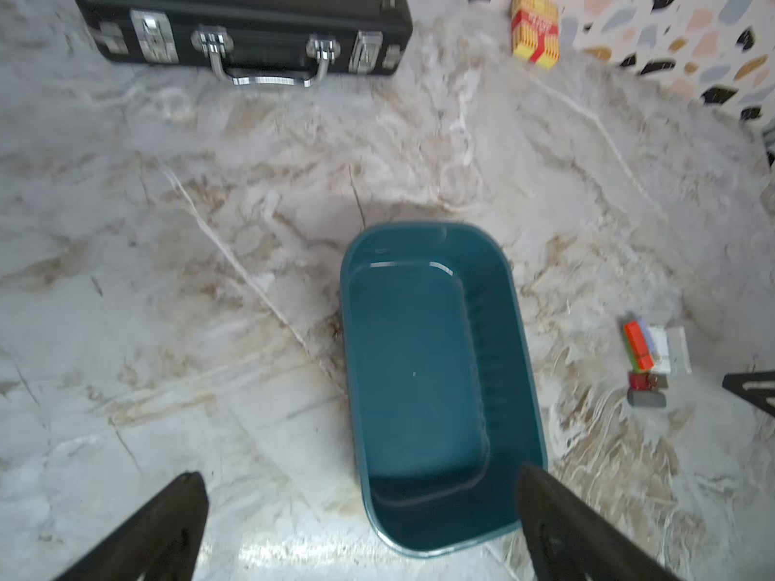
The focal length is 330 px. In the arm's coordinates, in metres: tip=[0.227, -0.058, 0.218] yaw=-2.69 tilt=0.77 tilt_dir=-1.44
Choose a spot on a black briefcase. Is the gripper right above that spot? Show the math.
Black briefcase: pixel (262, 41)
Spot straight below the gripper: (294, 421)
Error right in the image: about -0.050 m
Error up in the image: about 0.320 m
Image right, in the arm's axes = (cos(yaw), sin(yaw)) = (cos(-2.69), sin(-2.69)) = (-0.900, -0.436)
Image up, in the arm's axes = (-sin(yaw), cos(yaw)) = (0.436, -0.900)
Move = error right * image right + error up * image up = -0.050 * (-0.900, -0.436) + 0.320 * (0.436, -0.900) = (0.185, -0.266) m
New position = tip + move = (0.227, -0.058) + (0.185, -0.266) = (0.412, -0.324) m
Distance to move = sqrt(0.185^2 + (-0.266)^2) = 0.324 m
Lined up (within 0.02 m)? 0.324 >= 0.02, so no
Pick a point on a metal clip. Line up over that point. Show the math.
Metal clip: pixel (152, 25)
Spot straight below the gripper: (294, 421)
Error right in the image: about -0.136 m
Error up in the image: about 0.301 m
Image right, in the arm's axes = (cos(yaw), sin(yaw)) = (cos(-2.69), sin(-2.69)) = (-0.900, -0.436)
Image up, in the arm's axes = (-sin(yaw), cos(yaw)) = (0.436, -0.900)
Move = error right * image right + error up * image up = -0.136 * (-0.900, -0.436) + 0.301 * (0.436, -0.900) = (0.254, -0.212) m
New position = tip + move = (0.227, -0.058) + (0.254, -0.212) = (0.481, -0.270) m
Distance to move = sqrt(0.254^2 + (-0.212)^2) = 0.331 m
Lined up before moving (within 0.02 m)? 0.331 >= 0.02, so no
